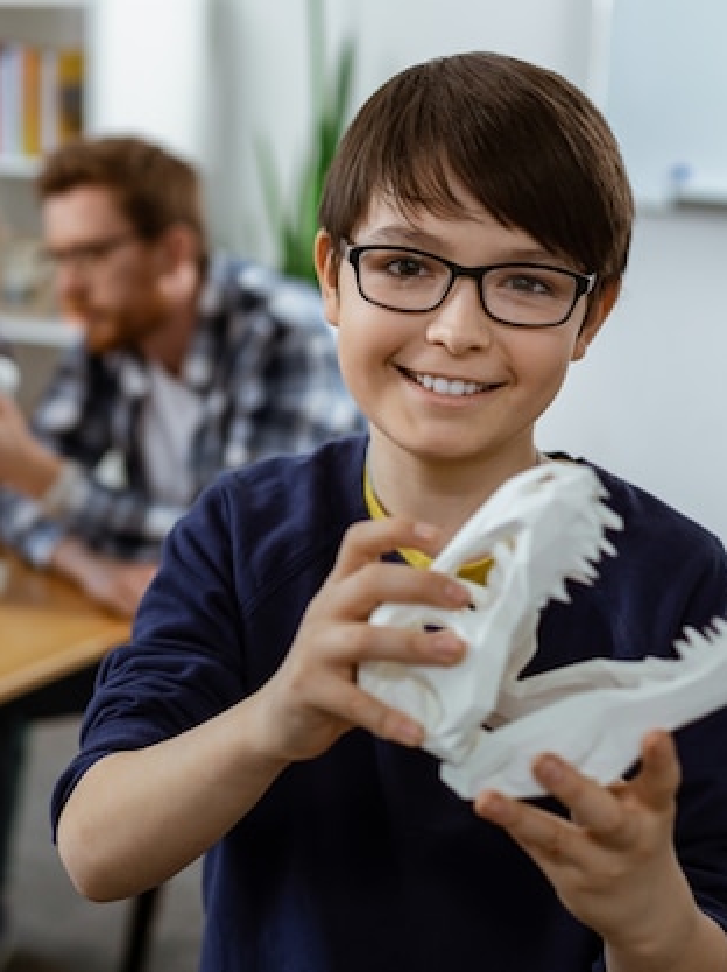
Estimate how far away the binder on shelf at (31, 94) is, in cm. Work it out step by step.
Edge pixels: (32, 47), (31, 154)
True size ≈ 24.1 cm
Size in pixels = √((32 - 31)² + (154 - 47)²) = 107 px
Focal length ≈ 1760 px
Distance = focal length × true size / size in pixels = 1760 × 24.1 / 107 = 396.4 cm
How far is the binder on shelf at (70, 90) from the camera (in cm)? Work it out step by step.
Edge pixels: (69, 48), (69, 141)
True size ≈ 20.7 cm
Size in pixels = 141 - 48 = 93 px
Distance = focal length × true size / size in pixels = 1760 × 20.7 / 93 = 391.7 cm
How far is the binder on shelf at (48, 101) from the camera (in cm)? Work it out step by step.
Edge pixels: (48, 49), (50, 150)
True size ≈ 22.6 cm
Size in pixels = √((50 - 48)² + (150 - 49)²) = 101 px
Distance = focal length × true size / size in pixels = 1760 × 22.6 / 101 = 393.8 cm
